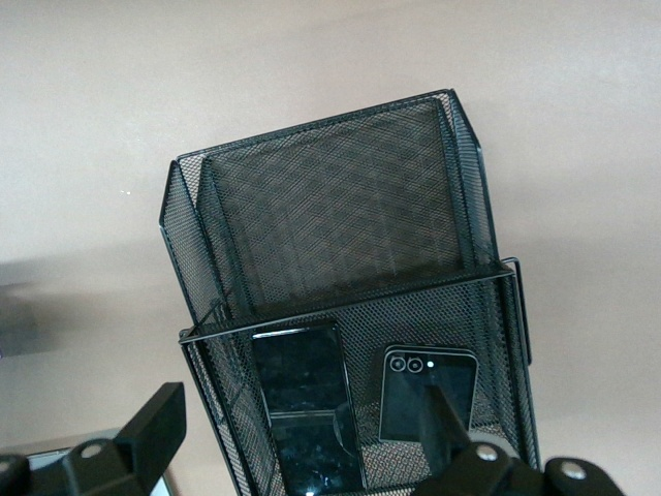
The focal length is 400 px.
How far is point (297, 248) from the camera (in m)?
0.433
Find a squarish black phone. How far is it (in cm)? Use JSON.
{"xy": [403, 398], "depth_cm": 31.6}
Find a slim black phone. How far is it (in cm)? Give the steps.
Position in the image: (306, 404)
Opposite edges: (267, 417), (350, 402)
Span in pixels = sqrt((350 - 267)^2 + (417 - 402)^2) = 84 px
Actual span ≈ 7.1 cm
Distance from the camera = focal length * actual span / span in pixels = 400 * 7.1 / 84 = 33.8 cm
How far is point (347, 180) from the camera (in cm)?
41.3
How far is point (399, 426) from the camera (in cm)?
32.2
